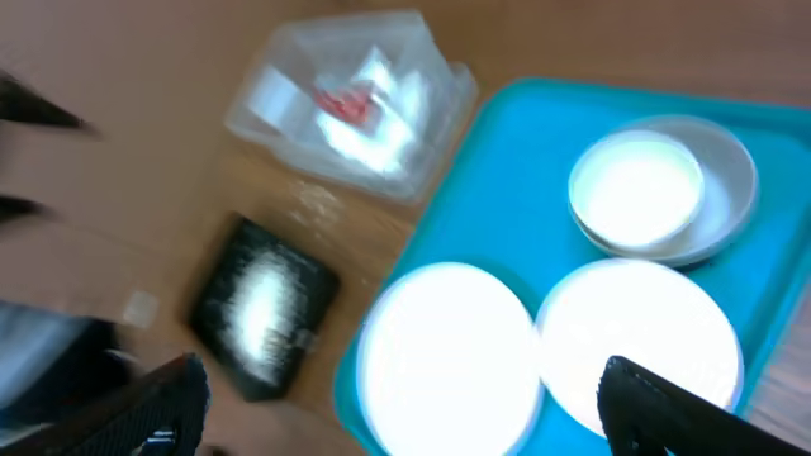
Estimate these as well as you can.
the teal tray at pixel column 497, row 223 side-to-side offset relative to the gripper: right 94 millimetres
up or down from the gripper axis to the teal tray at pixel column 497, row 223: down
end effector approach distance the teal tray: 306 millimetres
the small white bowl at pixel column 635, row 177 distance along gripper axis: 183 millimetres
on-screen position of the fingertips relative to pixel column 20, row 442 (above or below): above
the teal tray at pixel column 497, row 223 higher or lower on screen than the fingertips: higher
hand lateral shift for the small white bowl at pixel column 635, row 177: right 150 millimetres
